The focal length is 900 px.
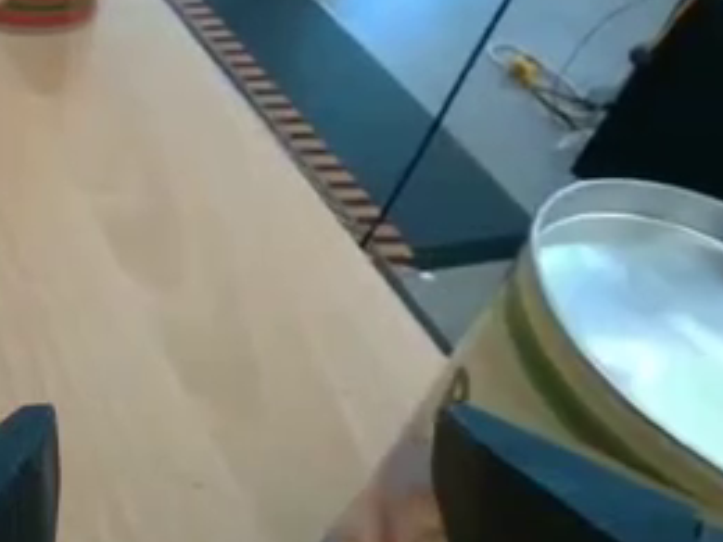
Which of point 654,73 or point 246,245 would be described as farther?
point 654,73

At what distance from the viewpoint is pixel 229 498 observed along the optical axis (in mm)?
204

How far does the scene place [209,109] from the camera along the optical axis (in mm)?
319

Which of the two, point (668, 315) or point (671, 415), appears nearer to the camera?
point (671, 415)

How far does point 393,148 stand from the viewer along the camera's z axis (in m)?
2.122

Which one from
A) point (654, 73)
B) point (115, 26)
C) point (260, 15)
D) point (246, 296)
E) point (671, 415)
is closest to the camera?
point (671, 415)

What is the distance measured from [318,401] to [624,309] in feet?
0.348

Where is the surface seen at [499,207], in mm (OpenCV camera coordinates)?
(287, -139, 2088)

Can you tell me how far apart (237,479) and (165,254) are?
7.6 centimetres

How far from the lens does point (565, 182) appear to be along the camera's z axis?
227.3 cm

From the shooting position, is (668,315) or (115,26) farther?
(115,26)

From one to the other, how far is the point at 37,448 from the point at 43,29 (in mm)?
264

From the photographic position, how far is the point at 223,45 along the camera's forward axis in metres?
2.226

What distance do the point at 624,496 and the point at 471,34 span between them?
2.764m

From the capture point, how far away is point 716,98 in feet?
6.501

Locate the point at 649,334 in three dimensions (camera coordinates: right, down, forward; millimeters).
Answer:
(41, 10, 144)

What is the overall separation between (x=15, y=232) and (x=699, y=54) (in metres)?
1.947

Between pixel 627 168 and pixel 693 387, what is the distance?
6.828 feet

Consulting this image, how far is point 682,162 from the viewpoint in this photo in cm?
205.4

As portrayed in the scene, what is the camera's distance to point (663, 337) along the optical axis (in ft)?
0.477

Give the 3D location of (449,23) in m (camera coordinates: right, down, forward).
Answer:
(0.240, -0.724, 2.764)

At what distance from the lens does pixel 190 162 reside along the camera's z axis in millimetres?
291

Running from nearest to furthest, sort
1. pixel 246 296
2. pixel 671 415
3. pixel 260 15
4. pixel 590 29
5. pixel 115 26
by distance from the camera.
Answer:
pixel 671 415 < pixel 246 296 < pixel 115 26 < pixel 260 15 < pixel 590 29
